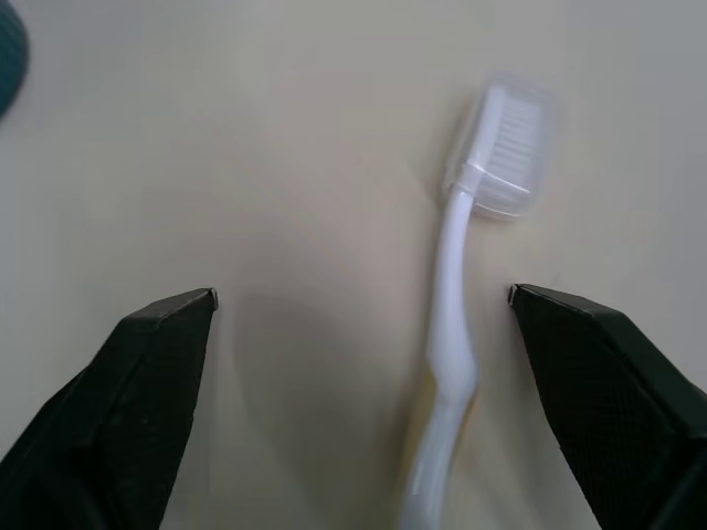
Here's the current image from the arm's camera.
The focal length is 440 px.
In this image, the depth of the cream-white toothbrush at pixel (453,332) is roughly 9.3 centimetres.
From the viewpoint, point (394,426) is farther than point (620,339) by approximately 2.8 centimetres.
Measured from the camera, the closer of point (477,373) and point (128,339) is point (128,339).
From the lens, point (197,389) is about 8.7 centimetres away.
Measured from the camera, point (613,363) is 6.5 centimetres away.
